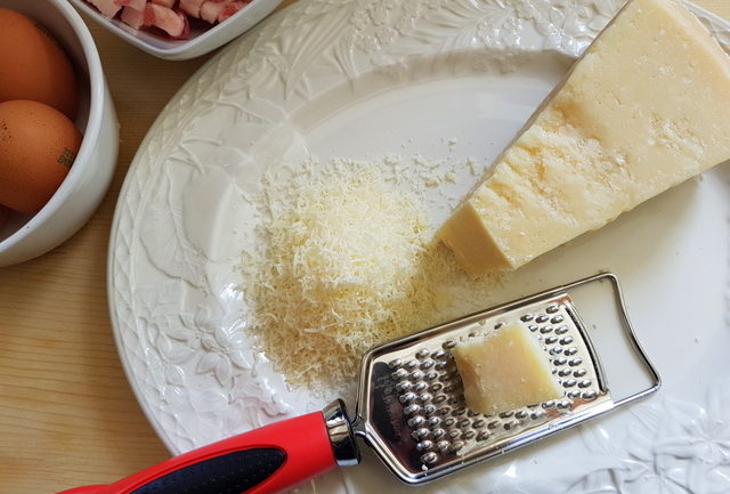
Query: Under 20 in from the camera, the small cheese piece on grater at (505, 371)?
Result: yes
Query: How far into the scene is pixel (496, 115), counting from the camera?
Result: 15.9 in
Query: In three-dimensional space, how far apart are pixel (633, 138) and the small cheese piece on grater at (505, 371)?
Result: 4.7 in
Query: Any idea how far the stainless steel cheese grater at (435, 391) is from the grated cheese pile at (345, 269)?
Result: 2.5 in
